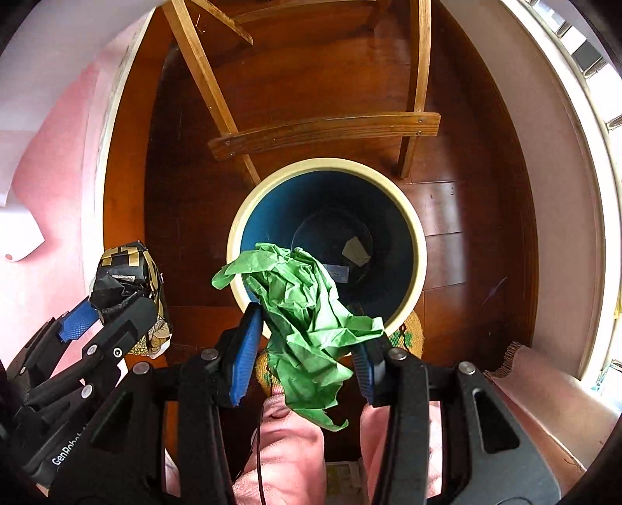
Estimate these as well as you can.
Q1. Which is more close to camera, the surface at [265, 265] or the surface at [385, 142]?
A1. That's the surface at [265, 265].

Q2. What's the range from the camera to the surface at [334, 101]? Use m.
A2. It's roughly 0.581 m from the lens.

Q3. Where in the image do you see a wooden floor, and how far from the camera (in m)?
A3. [467, 117], 0.496 m

